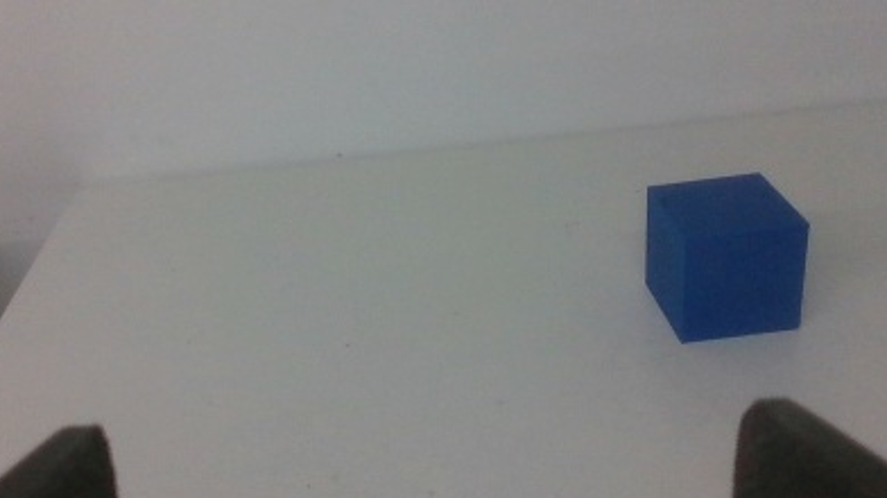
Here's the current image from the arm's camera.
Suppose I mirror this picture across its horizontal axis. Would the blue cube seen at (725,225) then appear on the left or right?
right
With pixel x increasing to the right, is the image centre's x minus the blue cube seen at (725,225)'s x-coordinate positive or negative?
negative
